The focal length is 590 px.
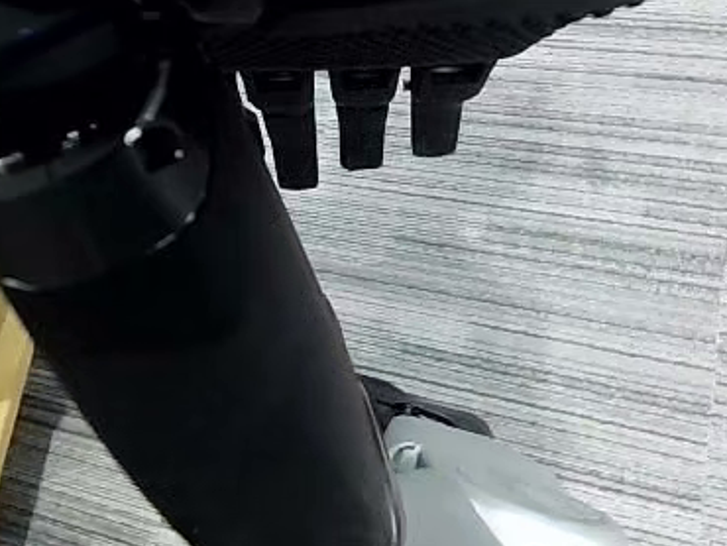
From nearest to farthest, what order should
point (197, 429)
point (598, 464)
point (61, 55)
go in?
point (61, 55), point (197, 429), point (598, 464)

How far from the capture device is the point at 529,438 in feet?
1.837

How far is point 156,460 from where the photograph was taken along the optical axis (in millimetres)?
81

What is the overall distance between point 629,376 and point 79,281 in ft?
1.861

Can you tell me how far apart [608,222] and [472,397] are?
20.3 centimetres

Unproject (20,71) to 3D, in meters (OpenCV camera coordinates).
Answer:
(-0.034, -0.020, 0.055)

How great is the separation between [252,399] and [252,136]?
0.113ft

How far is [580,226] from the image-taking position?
22.75 inches

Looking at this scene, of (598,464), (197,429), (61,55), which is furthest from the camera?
(598,464)

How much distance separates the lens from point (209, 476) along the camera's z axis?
0.277 feet

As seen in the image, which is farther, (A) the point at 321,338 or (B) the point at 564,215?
(B) the point at 564,215

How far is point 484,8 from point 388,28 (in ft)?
0.034

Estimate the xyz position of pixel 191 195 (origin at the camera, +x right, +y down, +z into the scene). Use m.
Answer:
(-0.019, -0.008, 0.062)

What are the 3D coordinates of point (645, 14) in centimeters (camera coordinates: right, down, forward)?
(27.2, -25.3, 59.4)

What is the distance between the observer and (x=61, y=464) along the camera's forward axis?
1.934 ft

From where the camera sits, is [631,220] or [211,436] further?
[631,220]

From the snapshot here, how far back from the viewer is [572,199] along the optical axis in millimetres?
583

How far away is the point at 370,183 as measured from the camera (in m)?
0.607

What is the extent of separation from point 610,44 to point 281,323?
620 millimetres

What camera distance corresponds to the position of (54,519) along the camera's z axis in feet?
1.917

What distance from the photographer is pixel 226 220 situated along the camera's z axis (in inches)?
2.65

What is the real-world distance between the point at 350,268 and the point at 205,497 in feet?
1.678

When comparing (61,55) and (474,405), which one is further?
(474,405)
